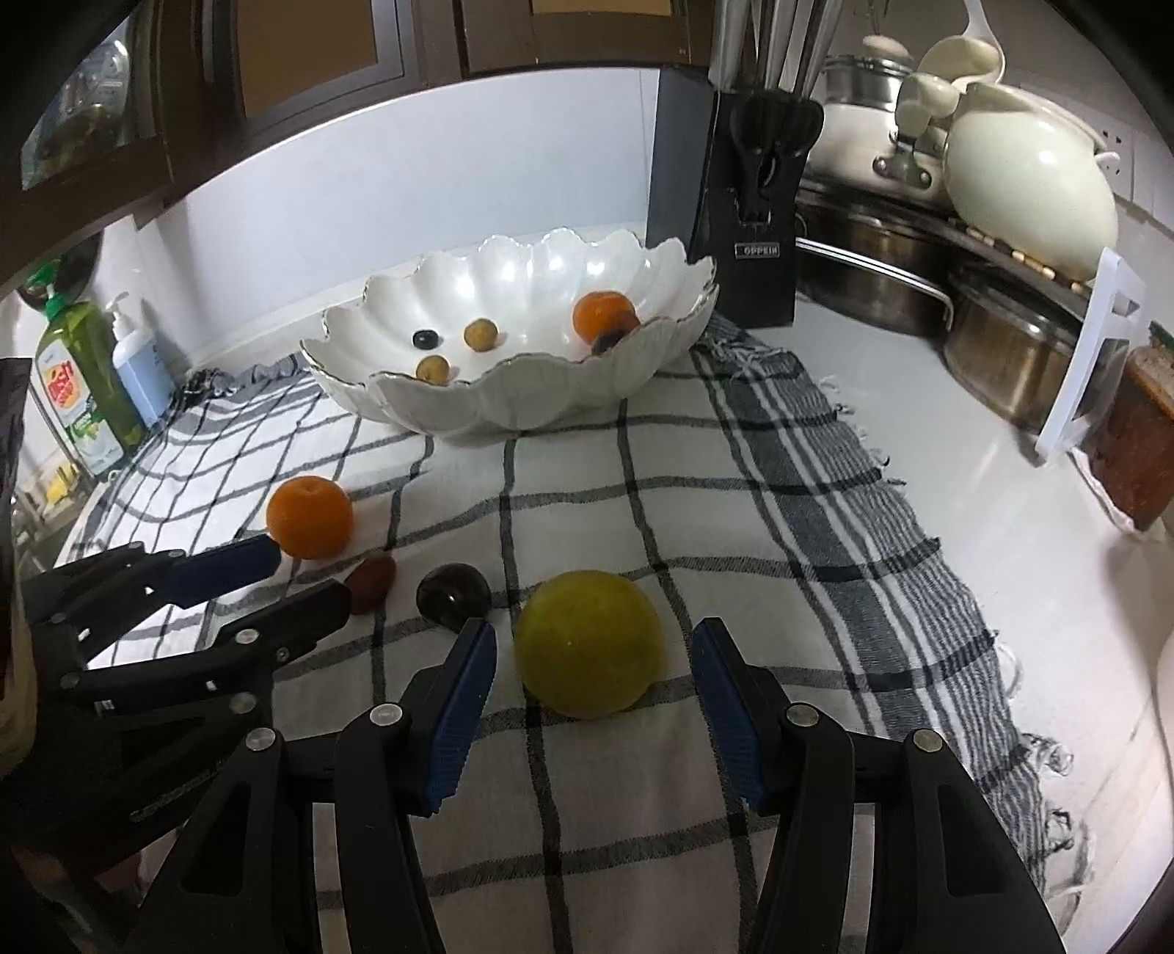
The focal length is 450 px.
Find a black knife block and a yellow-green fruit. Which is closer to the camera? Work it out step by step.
Black knife block: at (756, 213), depth ≈ 28.0 cm
Yellow-green fruit: at (588, 643), depth ≈ 12.4 cm
Depths: 12.4 < 28.0
Closer to the camera: yellow-green fruit
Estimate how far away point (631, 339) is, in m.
0.192
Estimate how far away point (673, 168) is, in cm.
29.0
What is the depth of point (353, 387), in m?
0.200
